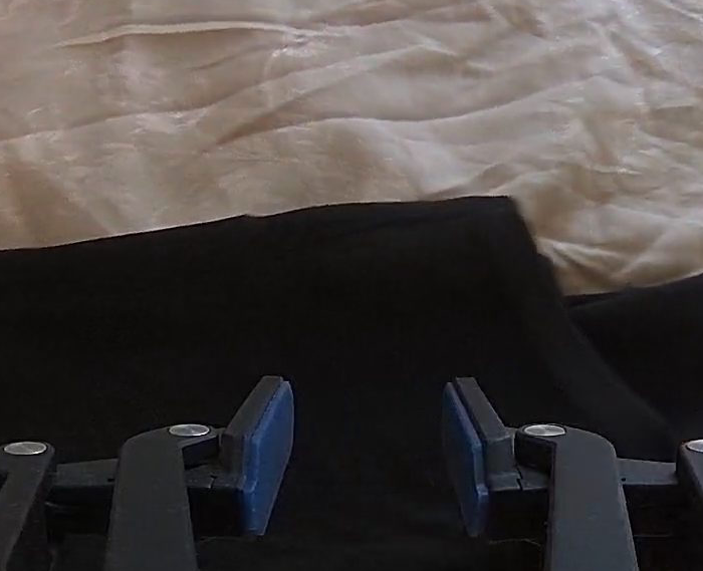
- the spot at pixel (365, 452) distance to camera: 25 cm
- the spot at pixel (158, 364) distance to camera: 27 cm
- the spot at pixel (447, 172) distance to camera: 34 cm
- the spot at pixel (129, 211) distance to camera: 31 cm
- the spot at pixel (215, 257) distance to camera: 29 cm
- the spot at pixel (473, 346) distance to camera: 28 cm
